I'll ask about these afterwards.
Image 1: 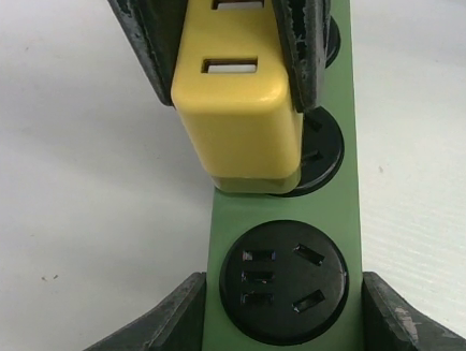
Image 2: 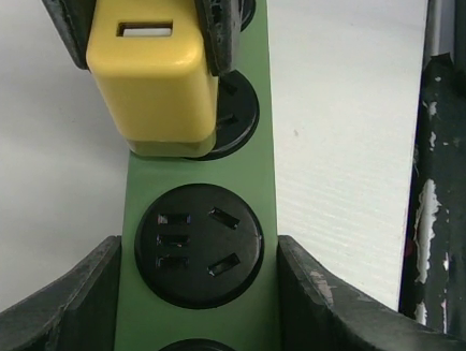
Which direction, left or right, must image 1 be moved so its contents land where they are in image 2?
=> left
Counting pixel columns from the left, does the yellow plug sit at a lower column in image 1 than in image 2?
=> no
